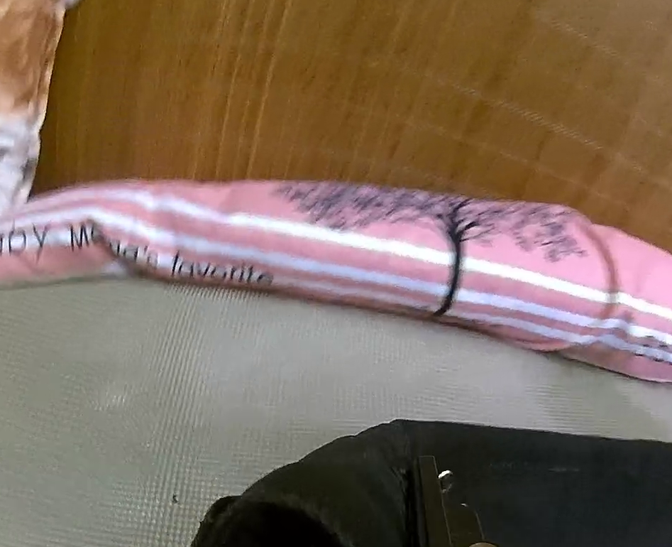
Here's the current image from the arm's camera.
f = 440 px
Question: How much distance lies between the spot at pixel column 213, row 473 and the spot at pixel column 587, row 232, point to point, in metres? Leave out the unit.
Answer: 0.350

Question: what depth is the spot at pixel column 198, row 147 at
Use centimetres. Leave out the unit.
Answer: 44.3

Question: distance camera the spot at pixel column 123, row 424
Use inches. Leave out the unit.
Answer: 8.4

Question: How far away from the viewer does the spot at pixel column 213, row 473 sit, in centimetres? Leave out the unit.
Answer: 20.3

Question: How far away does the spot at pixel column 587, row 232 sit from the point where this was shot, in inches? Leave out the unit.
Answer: 13.5

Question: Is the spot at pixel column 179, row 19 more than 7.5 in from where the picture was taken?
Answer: Yes

